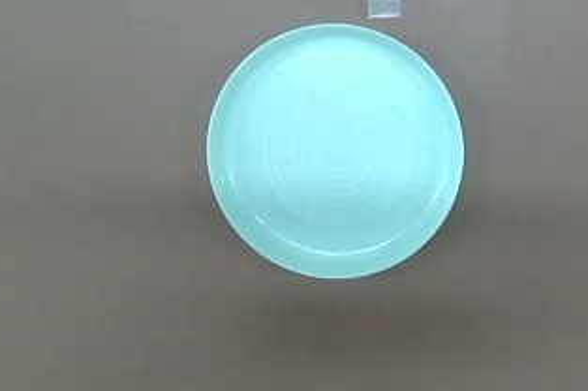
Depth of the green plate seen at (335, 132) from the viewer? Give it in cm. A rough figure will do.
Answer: ~54 cm.
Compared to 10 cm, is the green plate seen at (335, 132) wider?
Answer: Yep.
